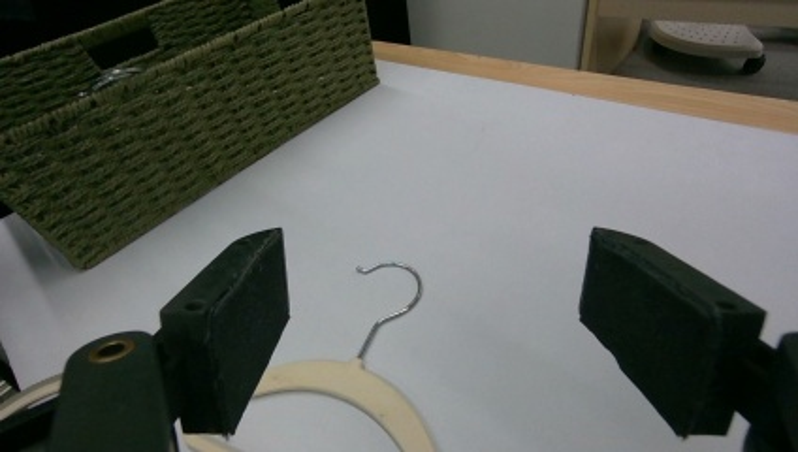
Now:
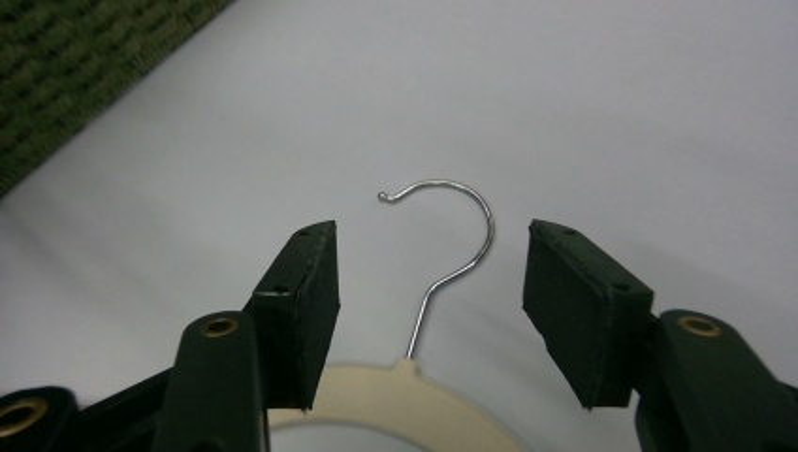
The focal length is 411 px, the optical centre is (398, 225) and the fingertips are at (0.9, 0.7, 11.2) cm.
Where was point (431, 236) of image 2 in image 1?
[384, 293]
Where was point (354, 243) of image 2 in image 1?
[337, 294]
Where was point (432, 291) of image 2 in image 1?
[378, 323]
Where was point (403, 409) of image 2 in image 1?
[350, 385]
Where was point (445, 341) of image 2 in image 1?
[381, 351]
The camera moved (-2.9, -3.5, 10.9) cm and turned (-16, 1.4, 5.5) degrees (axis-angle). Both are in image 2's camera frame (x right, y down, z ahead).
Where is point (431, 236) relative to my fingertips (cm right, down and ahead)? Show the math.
Same point in image 1: (384, 293)
Lens distortion: small
With the camera's turn undone = (384, 293) rotated by (16, -1.4, -5.5) degrees = (375, 179)
Disparity in y = 179 - 236 = -57 px
Pixels from centre = 179 - 225 = -46 px
Depth = (focal length · move down - pixels from centre · move ahead) / disparity = (411 · (-3.5) - (-46) · 10.9) / (-57) = (-1438.5 - (-501.4)) / (-57) = -937.1 / (-57) = 16.4 cm
Right of the camera = (x - centre x) · depth / focal length = (431 - 398) · 16.4 / 411 = 1.3 cm
Down from the camera = (y - centre y) · depth / focal length = (236 - 225) · 16.4 / 411 = 0.4 cm
Offset = (right, down, depth) - fingertips = (1.3, 0.4, 16.4) - (0.9, 0.7, 11.2) = (0.4, -0.3, 5.2) cm
Would closing now pinch that exact spot? no
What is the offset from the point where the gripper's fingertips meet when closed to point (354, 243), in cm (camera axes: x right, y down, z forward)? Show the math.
Same point in image 1: (337, 294)
Lens distortion: small
With the camera's turn undone = (337, 294) rotated by (16, -1.4, -5.5) degrees = (329, 185)
Disparity in y = 185 - 243 = -58 px
Pixels from centre = 185 - 225 = -40 px
Depth = (focal length · move down - pixels from centre · move ahead) / disparity = (411 · (-3.5) - (-40) · 10.9) / (-58) = (-1438.5 - (-436)) / (-58) = -1002.5 / (-58) = 17.3 cm
Right of the camera = (x - centre x) · depth / focal length = (354 - 398) · 17.3 / 411 = -1.9 cm
Down from the camera = (y - centre y) · depth / focal length = (243 - 225) · 17.3 / 411 = 0.8 cm
Offset = (right, down, depth) - fingertips = (-1.9, 0.8, 17.3) - (0.9, 0.7, 11.2) = (-2.8, 0.1, 6.1) cm
Would closing now pinch that exact spot? no
